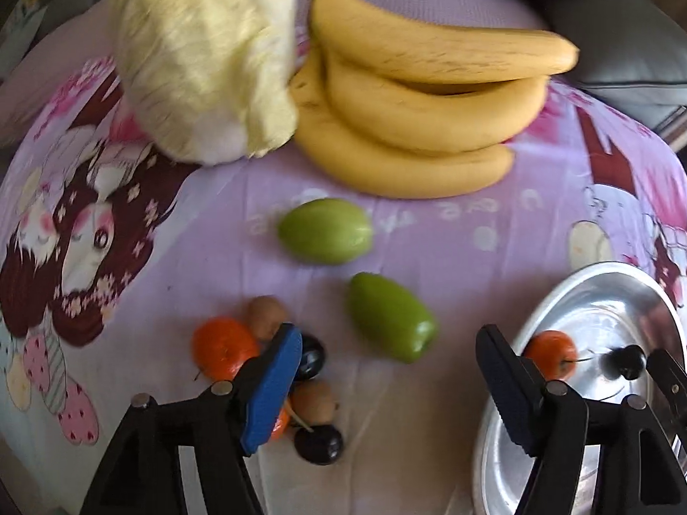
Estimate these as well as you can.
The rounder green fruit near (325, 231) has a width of 4 centimetres.
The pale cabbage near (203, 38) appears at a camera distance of 8 centimetres.
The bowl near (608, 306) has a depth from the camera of 19 centimetres.
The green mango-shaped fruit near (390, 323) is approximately 3 centimetres in width.
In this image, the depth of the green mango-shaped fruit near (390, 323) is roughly 15 centimetres.
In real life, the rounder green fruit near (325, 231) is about 5 centimetres long.
